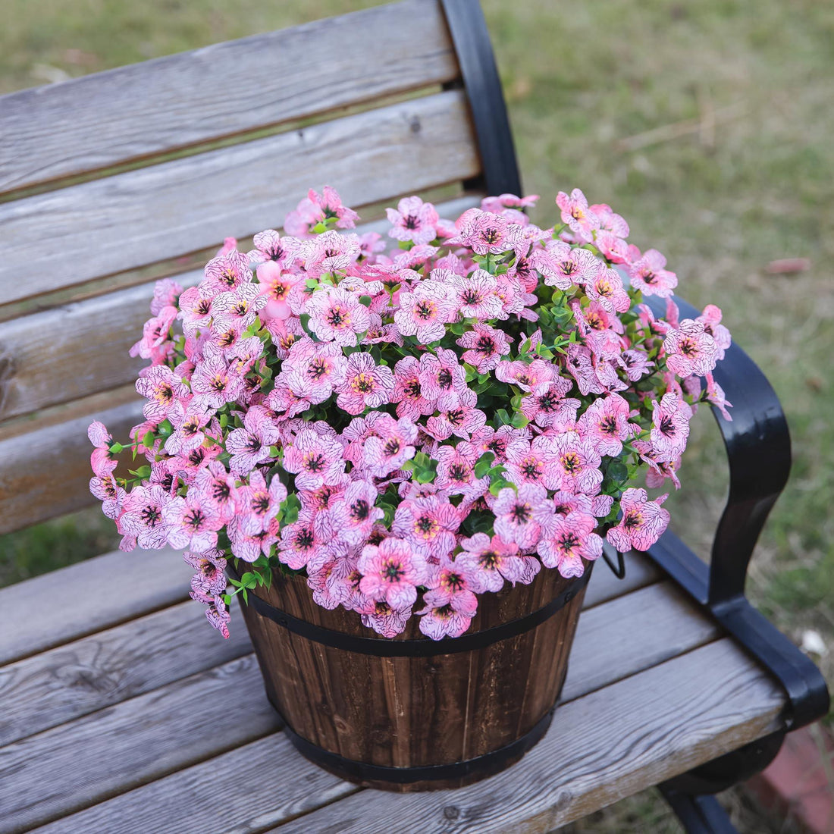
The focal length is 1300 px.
How much is the width of the artificial flower arrangement at (x=409, y=408)?
Answer: 373 millimeters.
Is the wooden barrel planter at (x=416, y=683) nearer the camera than the black metal armrest at (x=744, y=527), or is it the reverse?
Answer: The wooden barrel planter.
Measure the black metal band on barrel at (x=422, y=643) for me, longest side.
Answer: 194 millimeters.
